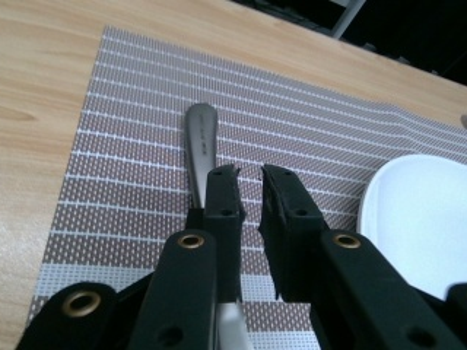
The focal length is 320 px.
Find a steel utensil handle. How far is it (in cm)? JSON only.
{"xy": [200, 115], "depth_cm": 17.3}
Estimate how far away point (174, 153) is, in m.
0.16
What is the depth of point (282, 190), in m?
0.09
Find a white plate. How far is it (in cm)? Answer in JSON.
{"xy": [444, 219], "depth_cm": 20.0}
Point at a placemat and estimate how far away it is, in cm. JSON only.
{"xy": [298, 127], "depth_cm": 20.9}
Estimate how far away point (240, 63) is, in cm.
22.7
